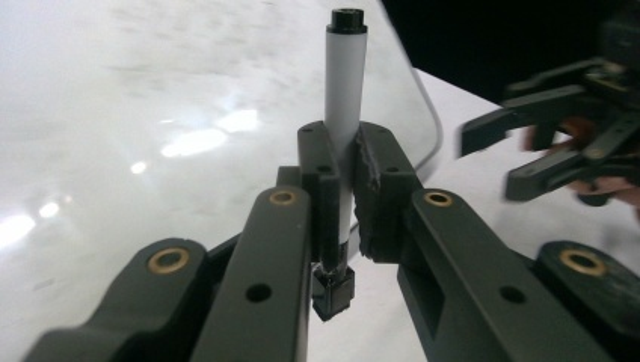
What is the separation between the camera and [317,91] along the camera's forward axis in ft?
0.855

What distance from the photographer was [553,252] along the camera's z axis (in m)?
0.065

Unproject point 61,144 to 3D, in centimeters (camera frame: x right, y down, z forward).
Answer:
(-12.5, -1.8, 15.6)

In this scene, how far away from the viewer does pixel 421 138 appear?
331mm

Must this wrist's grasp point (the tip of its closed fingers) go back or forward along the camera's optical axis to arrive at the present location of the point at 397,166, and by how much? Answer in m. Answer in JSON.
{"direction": "back", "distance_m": 0.020}

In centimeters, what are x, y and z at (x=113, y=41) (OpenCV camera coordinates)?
(-11.4, -7.7, 17.9)

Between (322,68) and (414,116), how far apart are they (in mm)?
115

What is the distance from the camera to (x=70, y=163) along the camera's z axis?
15.7 centimetres

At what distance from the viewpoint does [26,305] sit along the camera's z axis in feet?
0.454

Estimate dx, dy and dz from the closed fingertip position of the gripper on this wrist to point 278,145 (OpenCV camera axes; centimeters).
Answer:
(-3.4, -2.0, 12.1)

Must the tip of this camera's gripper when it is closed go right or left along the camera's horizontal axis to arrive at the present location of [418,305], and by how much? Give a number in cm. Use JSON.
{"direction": "right", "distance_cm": 1.9}

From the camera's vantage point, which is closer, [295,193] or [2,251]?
[295,193]

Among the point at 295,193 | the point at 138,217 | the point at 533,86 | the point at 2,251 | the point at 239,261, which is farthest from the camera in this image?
the point at 533,86

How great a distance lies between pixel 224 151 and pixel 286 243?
15.3 cm

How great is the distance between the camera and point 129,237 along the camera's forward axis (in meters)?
0.165

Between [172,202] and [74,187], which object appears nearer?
[74,187]

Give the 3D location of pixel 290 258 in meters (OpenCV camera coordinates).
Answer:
(-0.006, 0.014, 0.061)

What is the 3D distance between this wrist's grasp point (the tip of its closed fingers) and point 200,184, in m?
0.113

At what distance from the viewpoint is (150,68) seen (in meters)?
0.187

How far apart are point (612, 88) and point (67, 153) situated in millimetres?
306

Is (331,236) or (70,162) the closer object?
(331,236)

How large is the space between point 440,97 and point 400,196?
46.0 cm

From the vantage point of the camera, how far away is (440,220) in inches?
2.82

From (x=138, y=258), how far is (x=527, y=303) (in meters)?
0.069

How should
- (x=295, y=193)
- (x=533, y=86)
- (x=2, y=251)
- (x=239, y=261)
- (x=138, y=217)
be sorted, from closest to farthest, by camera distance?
(x=239, y=261) → (x=295, y=193) → (x=2, y=251) → (x=138, y=217) → (x=533, y=86)

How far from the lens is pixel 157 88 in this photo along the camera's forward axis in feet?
0.617

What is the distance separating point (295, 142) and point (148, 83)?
0.099 meters
